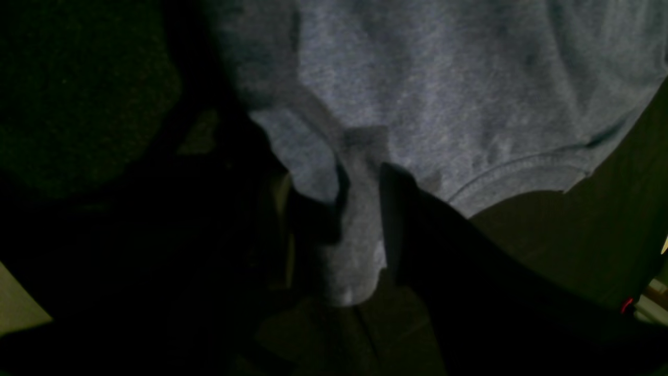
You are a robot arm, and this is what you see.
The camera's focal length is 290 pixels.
Depth-wise, of the surface at (40, 93) and the surface at (667, 168), the nearer is the surface at (40, 93).
Of the surface at (95, 59) and the surface at (513, 206), the one with the larger depth is the surface at (513, 206).
The depth of the surface at (122, 18) is 3 inches.
The surface at (628, 249) appears at a camera distance of 16 inches.
